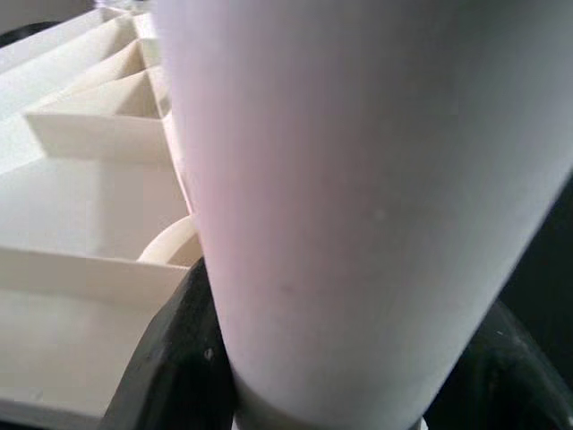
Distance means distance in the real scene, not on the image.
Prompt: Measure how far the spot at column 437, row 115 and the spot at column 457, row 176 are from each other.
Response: It comes to 0.008 m.

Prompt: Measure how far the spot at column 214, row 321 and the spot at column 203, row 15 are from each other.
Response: It comes to 0.046 m.

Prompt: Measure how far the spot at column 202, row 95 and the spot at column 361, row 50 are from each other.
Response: It comes to 0.019 m.

